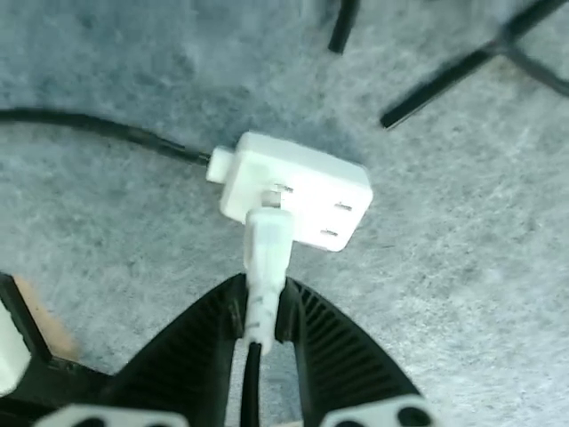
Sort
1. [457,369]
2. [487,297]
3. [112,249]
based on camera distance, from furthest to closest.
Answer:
[457,369] > [487,297] > [112,249]

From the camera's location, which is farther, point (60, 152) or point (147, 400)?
point (60, 152)

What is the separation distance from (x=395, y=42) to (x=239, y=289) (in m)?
0.090

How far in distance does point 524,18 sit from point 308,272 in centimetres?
12.1

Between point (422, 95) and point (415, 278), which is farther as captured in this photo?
point (415, 278)

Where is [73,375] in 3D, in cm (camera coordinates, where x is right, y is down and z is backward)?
(-11.5, 8.4, -20.9)

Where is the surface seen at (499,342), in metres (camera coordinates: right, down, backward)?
(0.108, 0.067, -0.212)

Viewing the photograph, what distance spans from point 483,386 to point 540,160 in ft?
0.483

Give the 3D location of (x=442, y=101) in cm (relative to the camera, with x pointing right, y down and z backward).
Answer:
(5.1, -3.8, -13.7)

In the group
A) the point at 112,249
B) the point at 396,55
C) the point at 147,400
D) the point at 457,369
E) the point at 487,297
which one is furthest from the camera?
the point at 457,369

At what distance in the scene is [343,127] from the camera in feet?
0.464

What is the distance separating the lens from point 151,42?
12.4 centimetres

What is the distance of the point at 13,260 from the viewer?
0.556 ft

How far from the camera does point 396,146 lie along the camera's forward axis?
14.6cm

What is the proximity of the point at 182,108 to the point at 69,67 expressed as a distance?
3.6cm

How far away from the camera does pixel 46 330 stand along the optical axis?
0.639ft

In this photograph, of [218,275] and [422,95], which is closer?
[422,95]

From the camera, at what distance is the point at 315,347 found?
0.321 ft

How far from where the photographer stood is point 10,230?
161mm

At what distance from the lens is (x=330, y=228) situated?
14.3 cm

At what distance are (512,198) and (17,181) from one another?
0.625 ft

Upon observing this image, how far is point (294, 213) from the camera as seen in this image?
0.139 m

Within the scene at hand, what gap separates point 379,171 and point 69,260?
134mm
